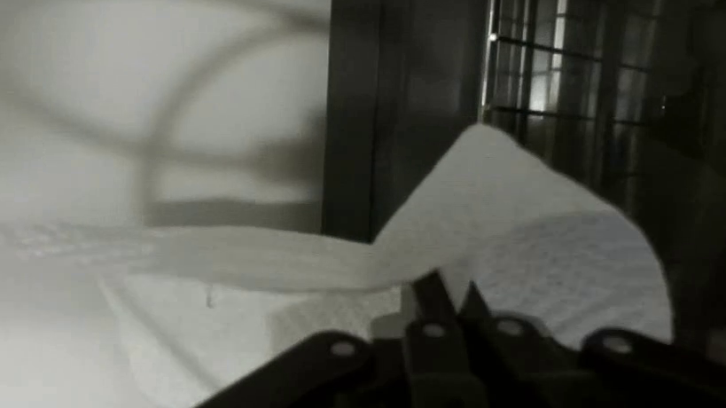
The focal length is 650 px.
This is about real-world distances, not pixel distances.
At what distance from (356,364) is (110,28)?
16.2 centimetres

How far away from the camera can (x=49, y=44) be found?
0.207 meters

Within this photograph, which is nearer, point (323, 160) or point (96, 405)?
point (96, 405)

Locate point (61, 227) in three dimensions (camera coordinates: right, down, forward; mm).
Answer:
(-103, 8, 215)

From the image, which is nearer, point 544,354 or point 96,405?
point 544,354

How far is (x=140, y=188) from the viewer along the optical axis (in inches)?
9.18

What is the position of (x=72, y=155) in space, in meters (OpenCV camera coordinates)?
(-0.099, -0.016, 0.215)

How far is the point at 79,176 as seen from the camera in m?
0.217

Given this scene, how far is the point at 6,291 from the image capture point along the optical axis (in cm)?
20.4

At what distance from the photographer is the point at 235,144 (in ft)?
0.854

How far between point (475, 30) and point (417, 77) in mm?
28

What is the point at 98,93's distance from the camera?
219mm

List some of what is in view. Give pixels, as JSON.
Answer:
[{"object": "crumpled white paper towel", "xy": [556, 268]}]

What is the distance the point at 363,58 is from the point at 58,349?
16.2 centimetres

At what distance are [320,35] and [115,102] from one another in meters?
0.099

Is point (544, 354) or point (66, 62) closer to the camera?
point (544, 354)

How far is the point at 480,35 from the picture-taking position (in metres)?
0.242

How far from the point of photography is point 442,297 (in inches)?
5.70
